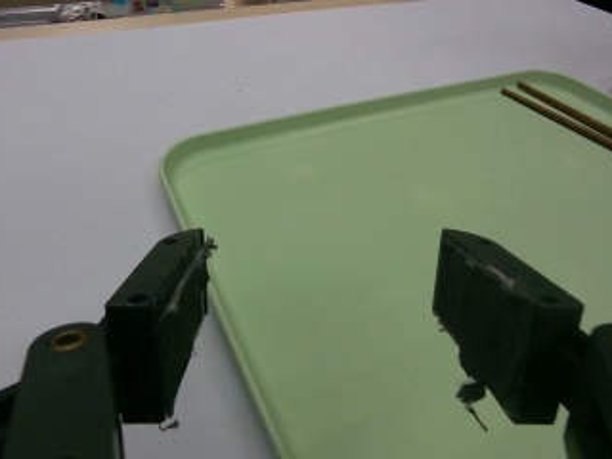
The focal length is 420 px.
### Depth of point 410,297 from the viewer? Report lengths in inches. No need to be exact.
8

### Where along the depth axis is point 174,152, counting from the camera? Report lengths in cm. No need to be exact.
27

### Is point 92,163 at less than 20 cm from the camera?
No.

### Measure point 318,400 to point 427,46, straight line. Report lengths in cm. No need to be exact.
41

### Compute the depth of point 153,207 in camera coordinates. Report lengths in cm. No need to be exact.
25

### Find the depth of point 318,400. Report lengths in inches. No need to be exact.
7

